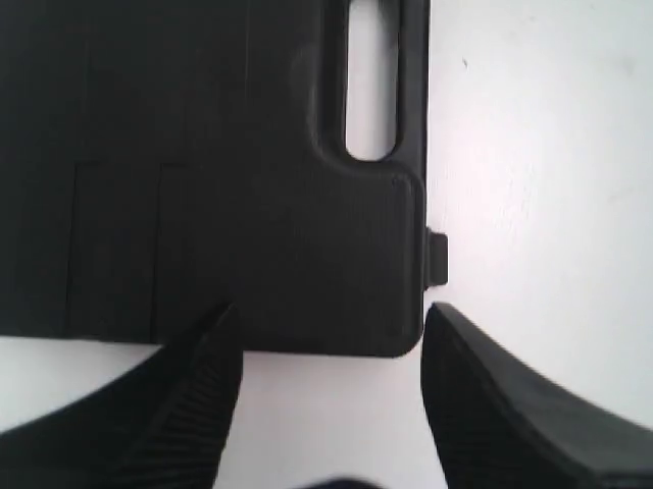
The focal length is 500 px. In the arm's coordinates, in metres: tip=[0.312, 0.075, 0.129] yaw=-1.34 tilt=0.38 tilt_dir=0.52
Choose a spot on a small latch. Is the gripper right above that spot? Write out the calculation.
Small latch: pixel (439, 260)
Spot straight below the gripper: (348, 307)
Error right in the picture ≈ 0.042 m
Error up in the picture ≈ 0.018 m
Picture right, in the arm's axes = (cos(yaw), sin(yaw)) = (cos(-1.34), sin(-1.34)) = (0.229, -0.973)
Picture up, in the arm's axes = (-sin(yaw), cos(yaw)) = (0.973, 0.229)
Move = error right × picture right + error up × picture up = 0.042 × (0.229, -0.973) + 0.018 × (0.973, 0.229) = (0.027, -0.037) m
Target = tip + move = (0.312, 0.075) + (0.027, -0.037) = (0.339, 0.038) m
Distance to move = √(0.027² + (-0.037)²) = 0.046 m
Lined up (within 0.02 m)? 0.046 ≥ 0.02, so no
